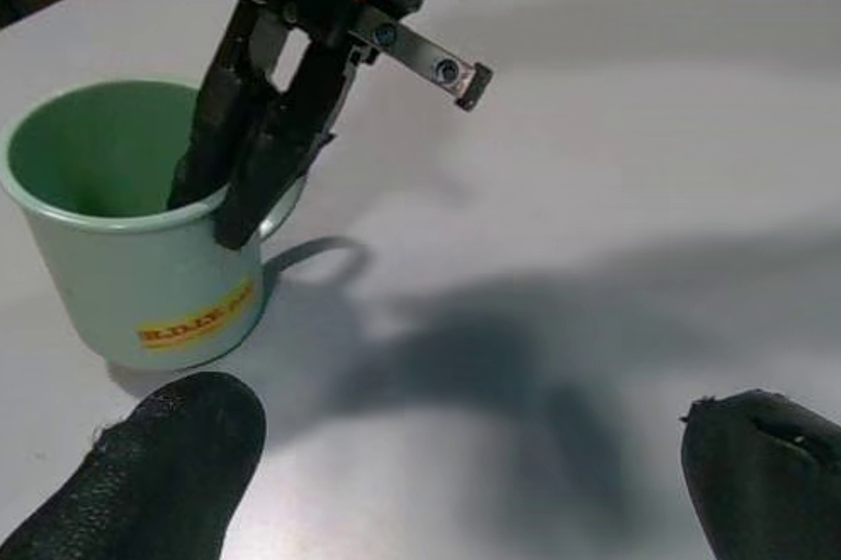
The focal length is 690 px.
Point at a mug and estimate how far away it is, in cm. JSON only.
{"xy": [131, 235], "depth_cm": 20.7}
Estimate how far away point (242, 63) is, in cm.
19.7
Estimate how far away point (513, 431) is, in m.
0.245
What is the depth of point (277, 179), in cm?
20.7
